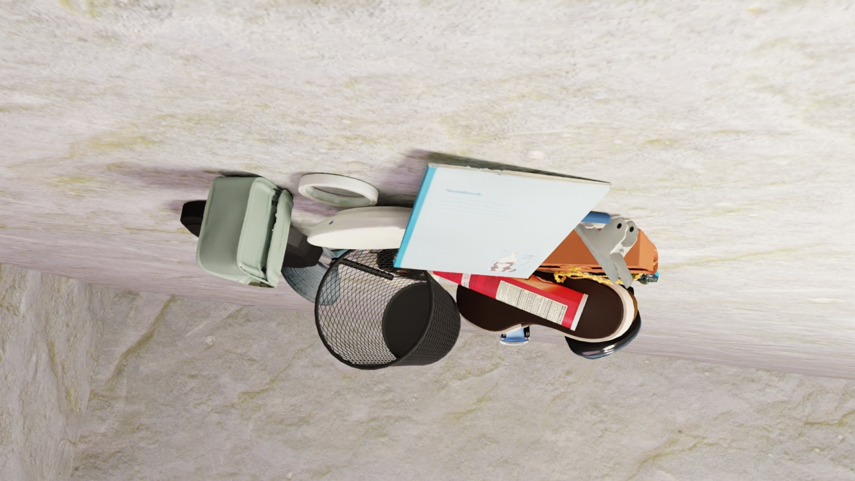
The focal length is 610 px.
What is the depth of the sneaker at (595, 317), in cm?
95.4
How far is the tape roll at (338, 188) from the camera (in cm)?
71.8
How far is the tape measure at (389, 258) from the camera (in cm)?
104.3
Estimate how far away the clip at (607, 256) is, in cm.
70.0
